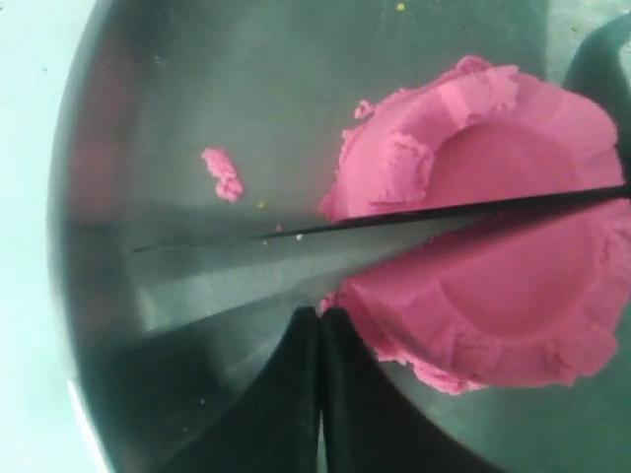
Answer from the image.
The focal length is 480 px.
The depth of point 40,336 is 4.8 in.
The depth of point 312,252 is 5.1 in.
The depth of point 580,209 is 4.4 in.
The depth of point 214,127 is 5.0 in.
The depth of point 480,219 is 5.2 in.
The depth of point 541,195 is 4.4 in.
